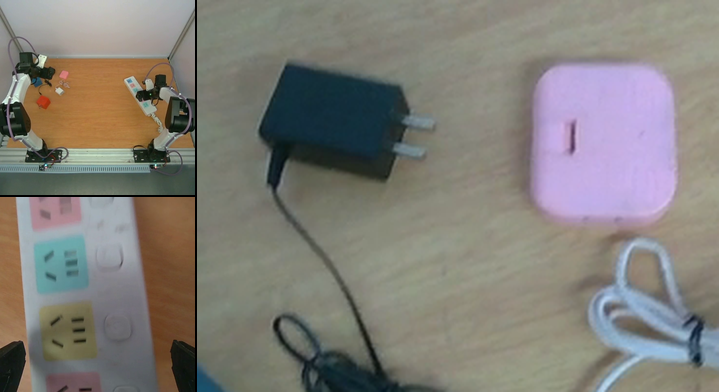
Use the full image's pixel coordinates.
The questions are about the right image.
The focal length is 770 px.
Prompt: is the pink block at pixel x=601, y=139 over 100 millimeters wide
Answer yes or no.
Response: no

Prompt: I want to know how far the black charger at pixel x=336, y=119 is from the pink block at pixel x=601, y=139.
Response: 103 millimeters

